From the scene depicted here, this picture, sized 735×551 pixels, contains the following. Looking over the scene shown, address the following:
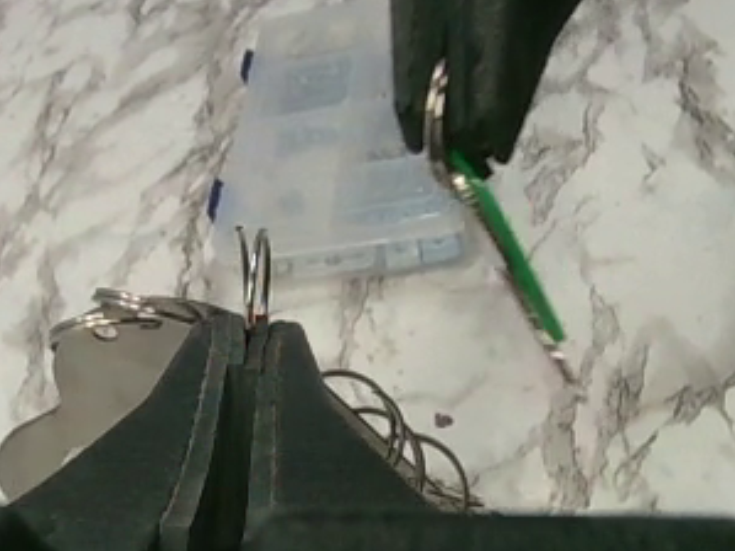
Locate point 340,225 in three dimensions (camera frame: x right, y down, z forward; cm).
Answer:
(-1.5, -2.6, 49.4)

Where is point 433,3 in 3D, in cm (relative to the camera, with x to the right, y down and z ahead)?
(1.0, -4.1, 14.4)

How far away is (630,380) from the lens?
0.435 m

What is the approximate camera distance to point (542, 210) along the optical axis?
51.2 centimetres

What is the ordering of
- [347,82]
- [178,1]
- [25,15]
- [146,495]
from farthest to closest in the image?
[25,15], [178,1], [347,82], [146,495]

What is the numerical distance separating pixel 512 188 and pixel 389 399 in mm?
143

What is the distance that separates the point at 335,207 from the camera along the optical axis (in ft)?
1.646

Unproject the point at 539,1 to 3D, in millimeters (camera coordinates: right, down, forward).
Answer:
(27, -44, 153)

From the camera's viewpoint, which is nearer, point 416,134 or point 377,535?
point 377,535

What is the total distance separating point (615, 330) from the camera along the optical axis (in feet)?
1.486

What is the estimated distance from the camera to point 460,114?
146 millimetres

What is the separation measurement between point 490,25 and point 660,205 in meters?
0.372

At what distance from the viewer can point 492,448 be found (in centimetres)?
43.2

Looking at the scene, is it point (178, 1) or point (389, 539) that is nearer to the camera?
point (389, 539)

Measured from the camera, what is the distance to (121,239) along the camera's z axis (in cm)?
59.4

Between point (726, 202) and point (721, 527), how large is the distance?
476mm

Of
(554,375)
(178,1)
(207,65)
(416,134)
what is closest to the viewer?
(416,134)

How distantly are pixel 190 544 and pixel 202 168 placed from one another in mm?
555

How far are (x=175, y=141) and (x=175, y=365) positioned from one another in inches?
21.24

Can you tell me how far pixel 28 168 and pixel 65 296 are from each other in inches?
5.81

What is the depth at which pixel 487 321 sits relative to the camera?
477mm

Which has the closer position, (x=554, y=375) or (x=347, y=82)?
(x=554, y=375)

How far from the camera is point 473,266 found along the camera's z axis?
500 millimetres
